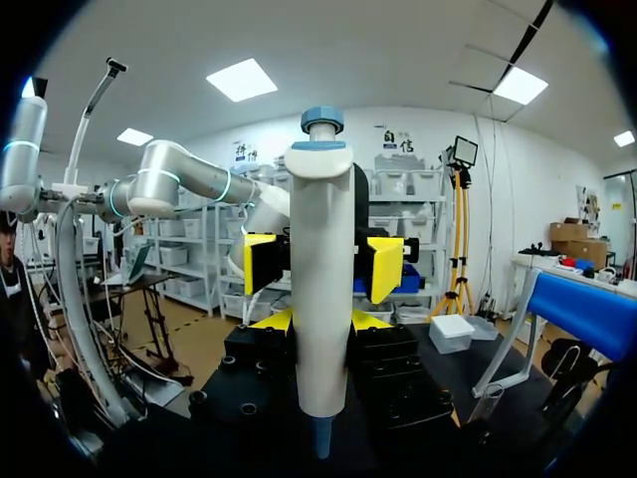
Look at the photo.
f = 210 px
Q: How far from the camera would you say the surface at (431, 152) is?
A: Approximately 6.9 ft
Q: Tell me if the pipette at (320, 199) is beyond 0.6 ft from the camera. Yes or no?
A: No
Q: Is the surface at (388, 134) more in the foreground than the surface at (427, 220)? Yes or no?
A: No
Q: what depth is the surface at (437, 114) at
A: Approximately 6.8 ft
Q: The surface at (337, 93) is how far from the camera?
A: Approximately 6.6 ft
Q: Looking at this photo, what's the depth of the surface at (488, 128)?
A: Approximately 6.2 ft
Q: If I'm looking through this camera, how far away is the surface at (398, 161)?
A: Approximately 7.2 ft
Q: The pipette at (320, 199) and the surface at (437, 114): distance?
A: Approximately 9.5 ft
